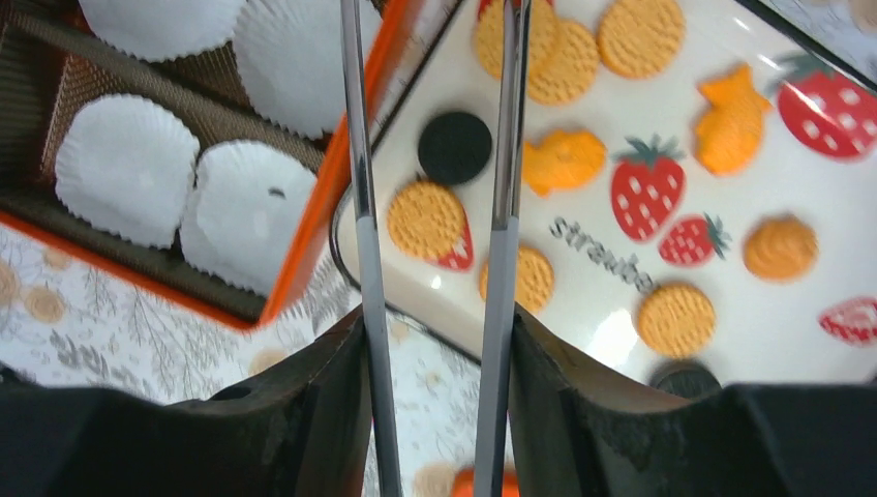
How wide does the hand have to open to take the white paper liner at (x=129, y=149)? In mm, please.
Around 87 mm, I'd say.
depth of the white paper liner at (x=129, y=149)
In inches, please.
11 in.
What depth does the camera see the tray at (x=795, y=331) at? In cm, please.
It's about 30 cm away.
